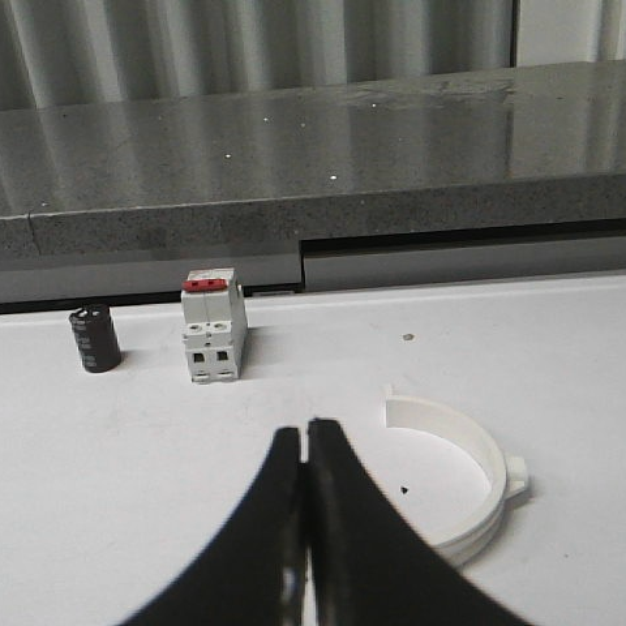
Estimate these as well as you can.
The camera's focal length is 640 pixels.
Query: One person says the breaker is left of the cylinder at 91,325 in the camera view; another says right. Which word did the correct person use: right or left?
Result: right
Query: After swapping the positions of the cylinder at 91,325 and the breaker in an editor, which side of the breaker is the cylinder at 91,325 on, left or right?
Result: right
